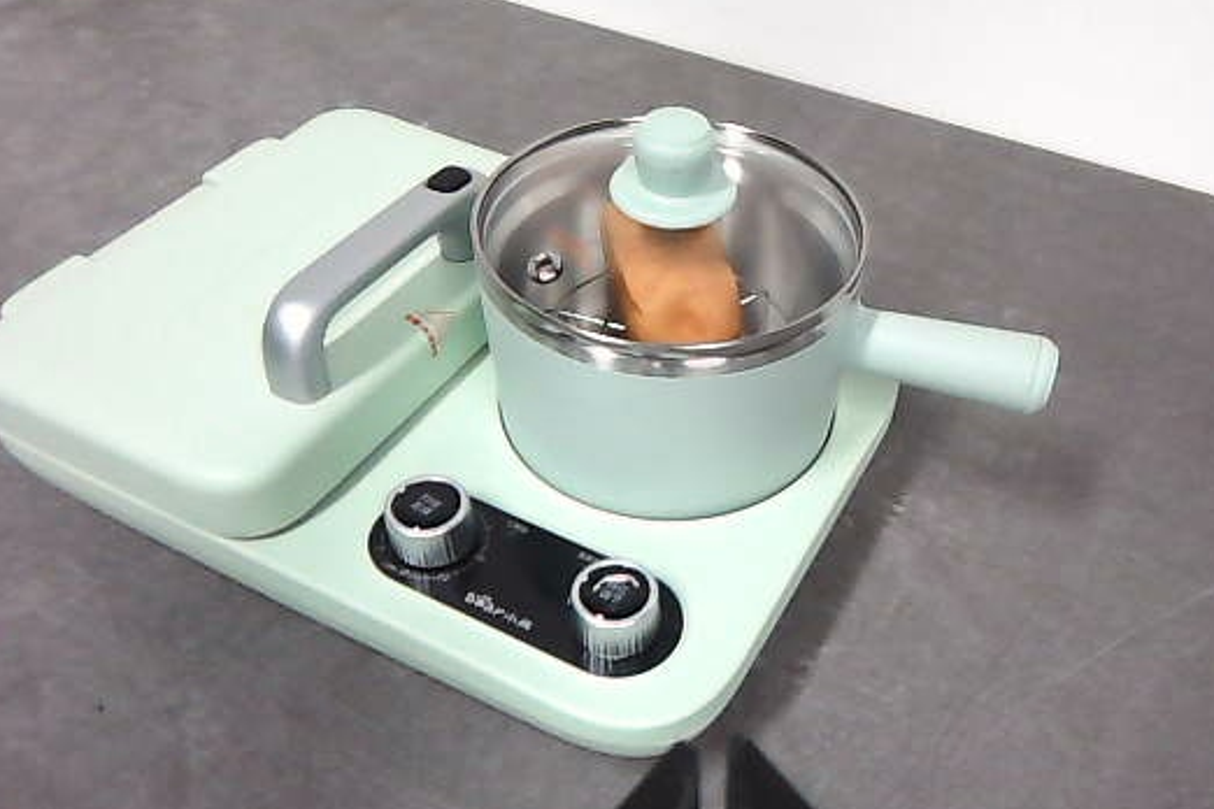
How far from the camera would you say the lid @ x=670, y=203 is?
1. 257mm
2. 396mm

2

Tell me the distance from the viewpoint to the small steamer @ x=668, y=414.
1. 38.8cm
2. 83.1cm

1

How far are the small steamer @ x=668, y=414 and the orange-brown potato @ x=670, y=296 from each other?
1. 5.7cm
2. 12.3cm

1

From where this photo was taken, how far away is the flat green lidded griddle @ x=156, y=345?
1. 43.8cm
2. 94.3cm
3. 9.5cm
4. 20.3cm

1

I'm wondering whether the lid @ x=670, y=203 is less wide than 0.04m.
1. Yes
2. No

2

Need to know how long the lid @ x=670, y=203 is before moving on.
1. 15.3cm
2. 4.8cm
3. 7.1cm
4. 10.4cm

1

